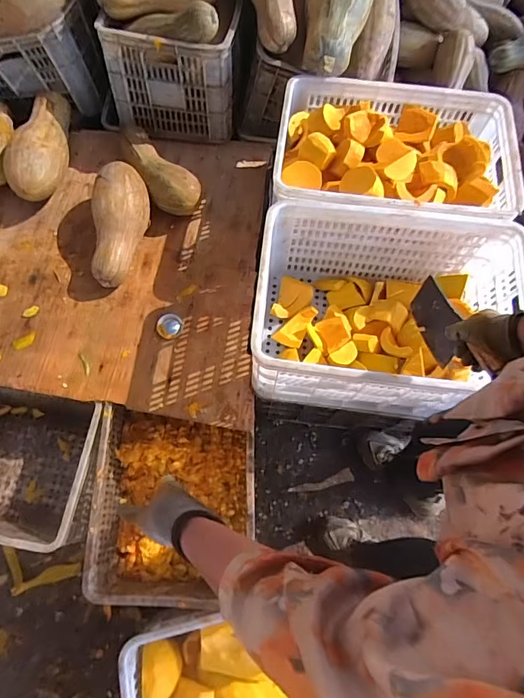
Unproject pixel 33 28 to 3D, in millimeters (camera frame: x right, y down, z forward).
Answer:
(-573, -799, 1043)

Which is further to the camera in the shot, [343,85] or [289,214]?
[343,85]

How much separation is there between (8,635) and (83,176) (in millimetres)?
1209

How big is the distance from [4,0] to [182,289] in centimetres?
79.2

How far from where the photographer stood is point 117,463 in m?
1.108

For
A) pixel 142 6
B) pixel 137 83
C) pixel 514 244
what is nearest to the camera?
pixel 514 244

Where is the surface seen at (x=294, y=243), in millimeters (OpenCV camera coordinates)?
(71, -252, 1049)

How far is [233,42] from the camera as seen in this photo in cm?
109.1

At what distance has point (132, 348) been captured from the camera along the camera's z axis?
3.586ft

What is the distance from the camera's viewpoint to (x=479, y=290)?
3.445 ft

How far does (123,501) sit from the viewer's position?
1129 mm

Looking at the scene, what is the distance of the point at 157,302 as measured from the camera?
1.126 meters

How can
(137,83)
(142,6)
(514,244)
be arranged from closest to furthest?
(514,244), (142,6), (137,83)

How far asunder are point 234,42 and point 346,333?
2.571 ft

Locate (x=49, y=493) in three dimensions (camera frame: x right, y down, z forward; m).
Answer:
(-0.586, 0.389, 1.221)

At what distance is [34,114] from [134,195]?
1.310 feet

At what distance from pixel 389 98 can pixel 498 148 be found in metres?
0.286

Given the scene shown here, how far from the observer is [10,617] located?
3.713 feet

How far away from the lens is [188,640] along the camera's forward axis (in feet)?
3.292

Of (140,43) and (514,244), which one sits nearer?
(514,244)

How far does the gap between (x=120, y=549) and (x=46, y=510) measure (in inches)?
9.94

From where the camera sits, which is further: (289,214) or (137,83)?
(137,83)

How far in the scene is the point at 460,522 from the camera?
323mm
